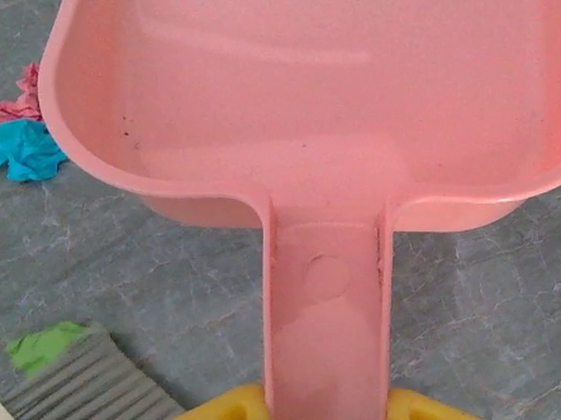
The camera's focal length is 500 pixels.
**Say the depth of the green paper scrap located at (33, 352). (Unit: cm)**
31.5 cm.

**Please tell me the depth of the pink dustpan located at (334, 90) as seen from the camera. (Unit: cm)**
14.2 cm.

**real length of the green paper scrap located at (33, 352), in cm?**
4.8 cm.

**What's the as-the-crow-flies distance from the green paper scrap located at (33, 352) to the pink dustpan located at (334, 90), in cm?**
28.6 cm.

